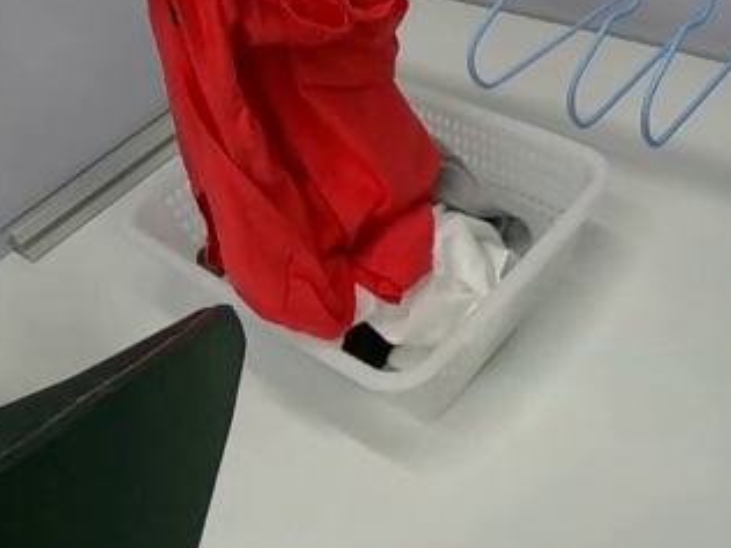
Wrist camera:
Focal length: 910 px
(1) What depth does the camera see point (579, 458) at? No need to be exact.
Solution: Around 63 centimeters.
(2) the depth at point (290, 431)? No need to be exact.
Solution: Around 71 centimeters.
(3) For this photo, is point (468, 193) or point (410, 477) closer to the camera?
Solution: Point (410, 477).
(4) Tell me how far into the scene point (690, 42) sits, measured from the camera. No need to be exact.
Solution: Around 94 centimeters.
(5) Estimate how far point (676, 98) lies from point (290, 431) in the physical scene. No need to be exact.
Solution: Around 50 centimeters.
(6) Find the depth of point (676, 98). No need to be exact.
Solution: Around 88 centimeters.
